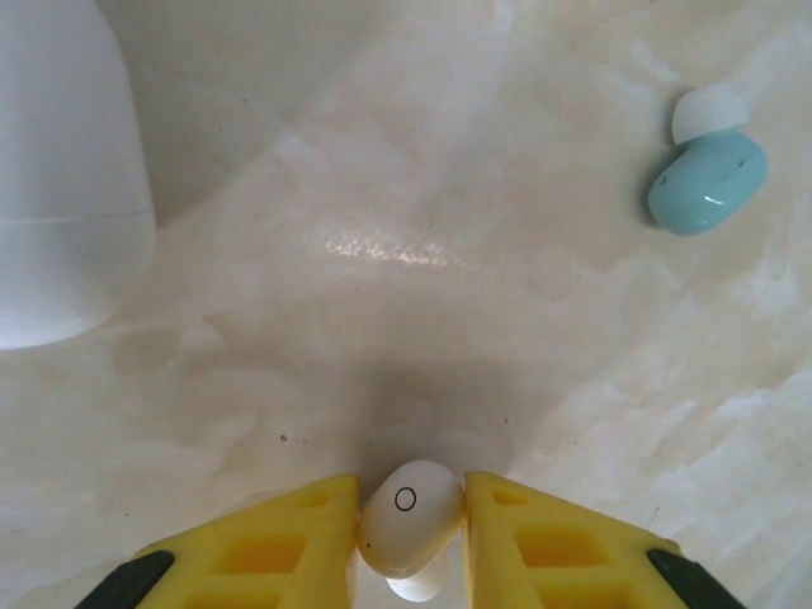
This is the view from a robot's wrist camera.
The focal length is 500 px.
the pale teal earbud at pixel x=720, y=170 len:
3 cm.
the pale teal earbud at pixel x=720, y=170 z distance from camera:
9 cm.
